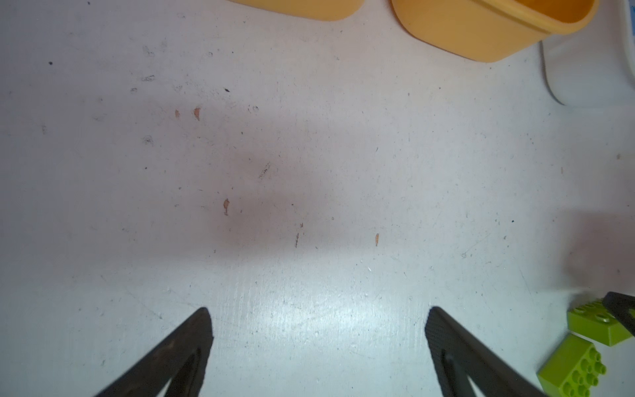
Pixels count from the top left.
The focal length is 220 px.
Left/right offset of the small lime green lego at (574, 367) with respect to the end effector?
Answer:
26.0 cm to the right
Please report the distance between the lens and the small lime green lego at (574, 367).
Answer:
22.4 cm
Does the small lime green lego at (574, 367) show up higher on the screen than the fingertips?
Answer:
no
